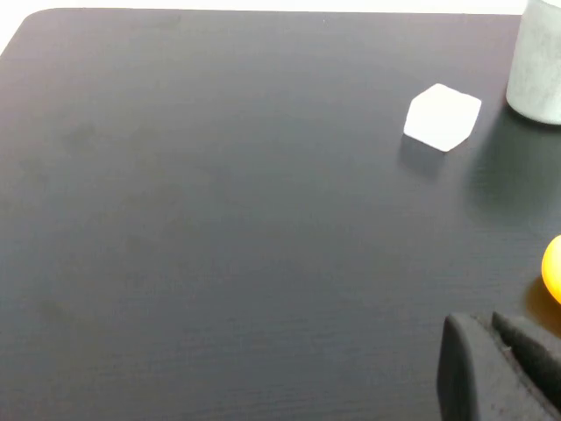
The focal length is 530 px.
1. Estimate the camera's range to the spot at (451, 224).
about 305 mm
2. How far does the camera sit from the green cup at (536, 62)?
about 380 mm
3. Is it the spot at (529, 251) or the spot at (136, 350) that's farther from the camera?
the spot at (529, 251)
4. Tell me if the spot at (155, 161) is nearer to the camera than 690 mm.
yes
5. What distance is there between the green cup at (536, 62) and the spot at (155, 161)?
about 274 mm
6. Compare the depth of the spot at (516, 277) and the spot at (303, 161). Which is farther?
the spot at (303, 161)
